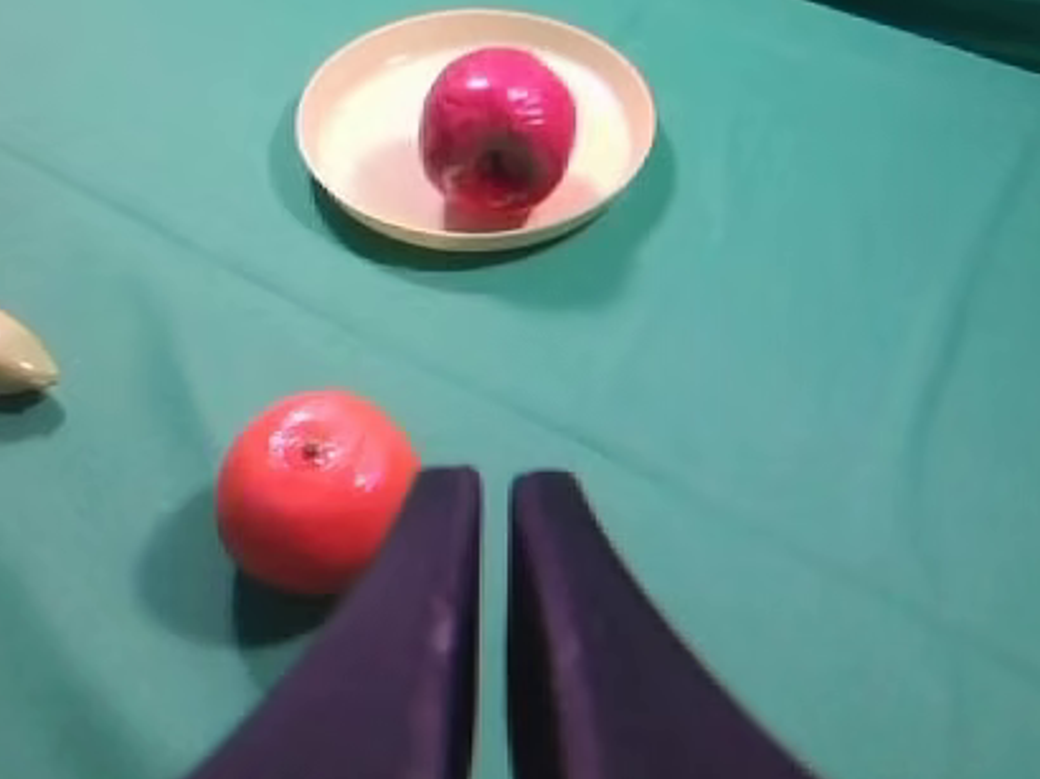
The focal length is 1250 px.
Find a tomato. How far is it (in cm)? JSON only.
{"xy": [315, 490], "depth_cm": 43.5}
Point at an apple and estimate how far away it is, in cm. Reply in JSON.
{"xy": [493, 133], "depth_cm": 56.9}
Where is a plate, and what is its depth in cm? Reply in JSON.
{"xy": [358, 102], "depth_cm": 67.5}
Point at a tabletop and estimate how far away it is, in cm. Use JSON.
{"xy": [944, 460], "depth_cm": 51.0}
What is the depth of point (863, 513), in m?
0.493
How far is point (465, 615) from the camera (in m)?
0.096
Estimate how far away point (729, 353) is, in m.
0.552
